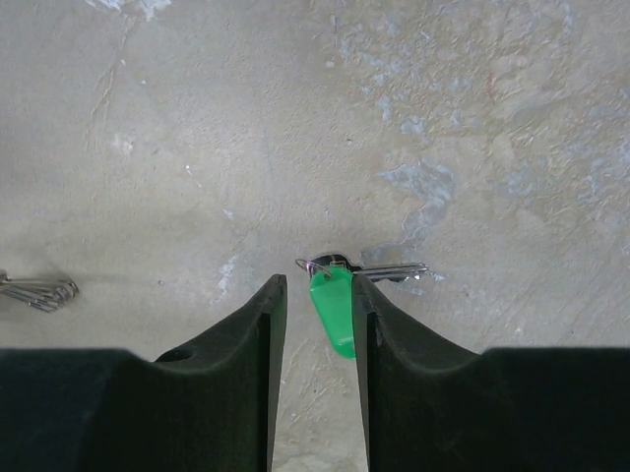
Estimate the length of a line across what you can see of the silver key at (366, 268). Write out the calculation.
Physical size ≈ 5.8 cm
Opposite edges: (298, 264), (426, 272)
Apparent size = √((426 - 298)² + (272 - 264)²) = 128 px
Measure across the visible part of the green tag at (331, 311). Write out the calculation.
Physical size ≈ 3.8 cm
Opposite edges: (330, 266), (333, 346)
Apparent size = √((333 - 330)² + (346 - 266)²) = 80 px
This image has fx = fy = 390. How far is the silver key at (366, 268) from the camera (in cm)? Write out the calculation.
Depth = focal length · physical size / apparent size = 390 · 5.8 / 128 = 17.7 cm
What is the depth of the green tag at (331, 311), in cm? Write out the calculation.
Depth = focal length · physical size / apparent size = 390 · 3.8 / 80 = 18.5 cm
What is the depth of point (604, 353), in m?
0.034
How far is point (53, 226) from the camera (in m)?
0.195
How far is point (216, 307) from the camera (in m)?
0.193
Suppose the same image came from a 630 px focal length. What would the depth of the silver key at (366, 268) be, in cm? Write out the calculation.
Depth = focal length · physical size / apparent size = 630 · 5.8 / 128 = 28.5 cm
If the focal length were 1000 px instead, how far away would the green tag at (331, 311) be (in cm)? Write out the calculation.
Depth = focal length · physical size / apparent size = 1000 · 3.8 / 80 = 47.5 cm
